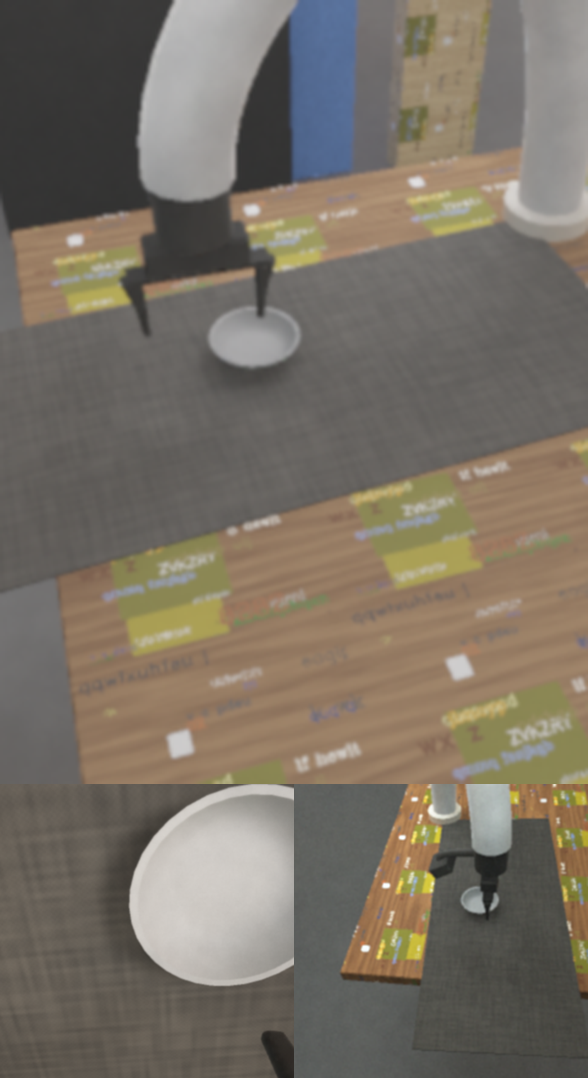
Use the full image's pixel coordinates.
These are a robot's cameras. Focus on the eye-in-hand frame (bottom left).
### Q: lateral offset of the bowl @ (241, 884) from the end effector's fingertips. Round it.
5 cm right

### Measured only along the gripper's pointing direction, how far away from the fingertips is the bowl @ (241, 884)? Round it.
6 cm

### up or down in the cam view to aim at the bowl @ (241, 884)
up

